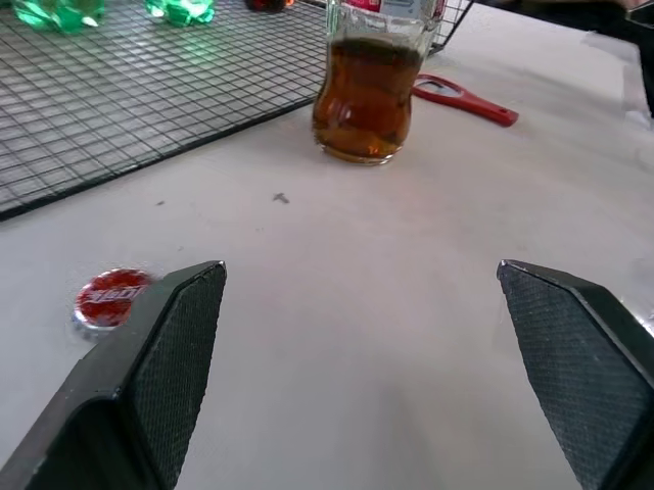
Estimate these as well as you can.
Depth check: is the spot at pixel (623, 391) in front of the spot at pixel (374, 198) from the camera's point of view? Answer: yes
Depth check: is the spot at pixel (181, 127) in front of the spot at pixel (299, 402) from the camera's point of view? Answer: no
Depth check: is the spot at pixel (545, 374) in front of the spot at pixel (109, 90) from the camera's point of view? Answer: yes
